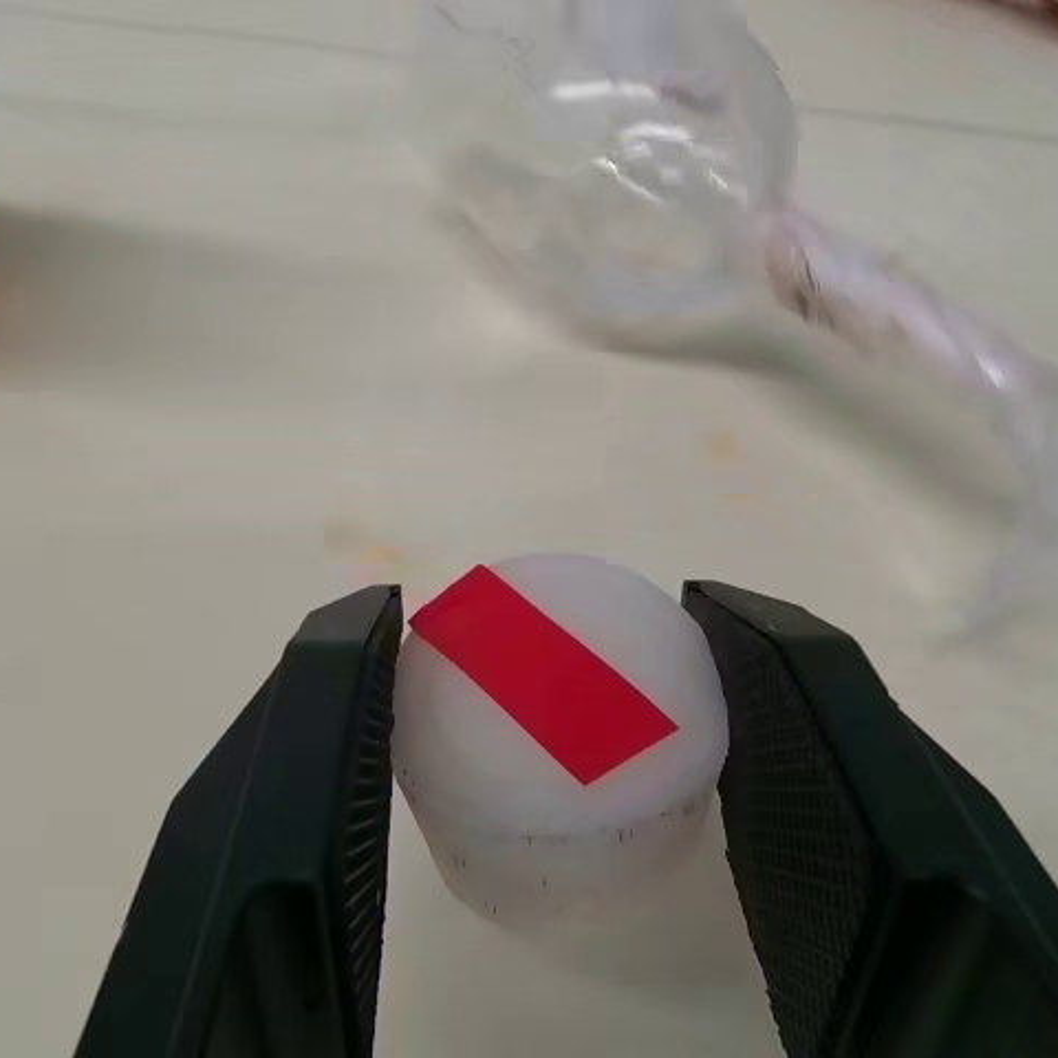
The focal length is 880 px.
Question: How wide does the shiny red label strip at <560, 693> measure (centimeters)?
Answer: roughly 1 centimeter

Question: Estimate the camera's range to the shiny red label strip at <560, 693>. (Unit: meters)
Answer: roughly 0.08 meters

